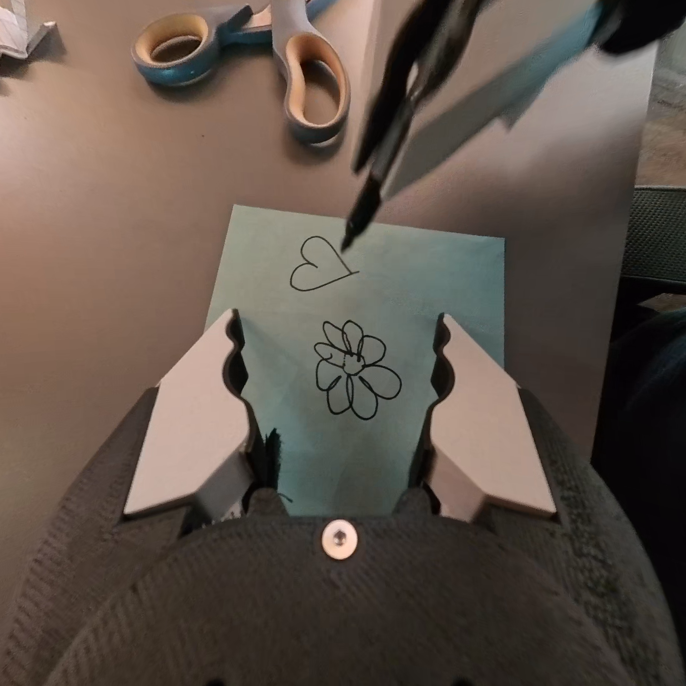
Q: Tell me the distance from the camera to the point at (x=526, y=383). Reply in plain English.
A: It's 0.15 m away.
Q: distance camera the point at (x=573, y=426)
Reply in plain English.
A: Approximately 0.14 m.
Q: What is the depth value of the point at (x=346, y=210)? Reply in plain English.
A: Around 0.17 m.
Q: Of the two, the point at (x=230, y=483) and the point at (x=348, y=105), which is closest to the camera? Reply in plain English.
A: Closer: the point at (x=230, y=483)
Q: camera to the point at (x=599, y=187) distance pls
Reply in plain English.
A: It's about 0.17 m away.
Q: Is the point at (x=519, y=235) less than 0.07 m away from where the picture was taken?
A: No
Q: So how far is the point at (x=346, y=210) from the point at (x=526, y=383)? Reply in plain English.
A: ~0.14 m
